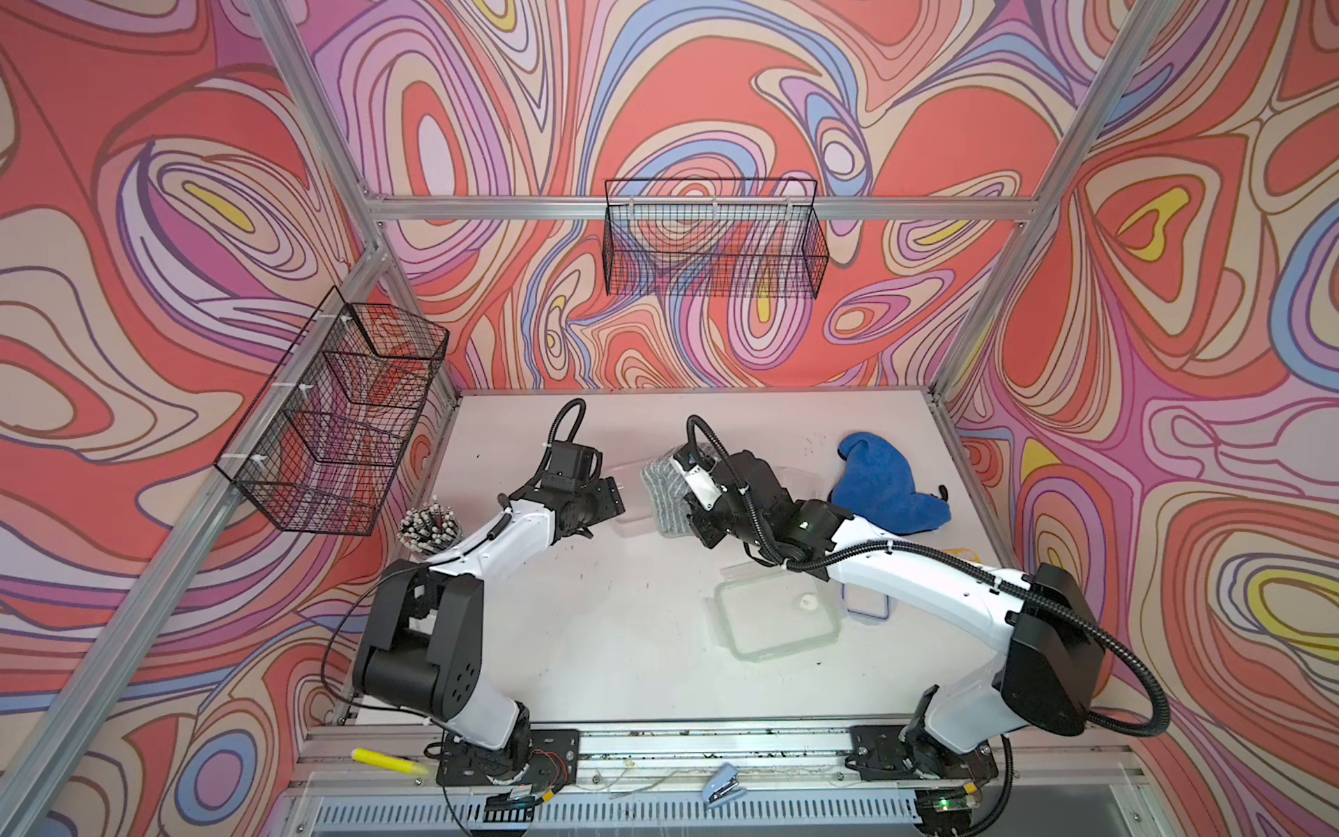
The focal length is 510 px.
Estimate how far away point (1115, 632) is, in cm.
77.3
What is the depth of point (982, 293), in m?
1.056
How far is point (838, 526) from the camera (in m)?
0.568
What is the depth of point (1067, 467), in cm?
86.3
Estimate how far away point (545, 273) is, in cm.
103.0
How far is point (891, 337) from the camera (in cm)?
115.1
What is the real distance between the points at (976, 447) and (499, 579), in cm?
105.0
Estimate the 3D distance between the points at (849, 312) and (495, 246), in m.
0.736
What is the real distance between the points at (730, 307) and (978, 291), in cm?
51.1
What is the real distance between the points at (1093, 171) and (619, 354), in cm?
90.5
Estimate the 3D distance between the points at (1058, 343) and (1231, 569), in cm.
41.9
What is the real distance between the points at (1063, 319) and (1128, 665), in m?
0.686
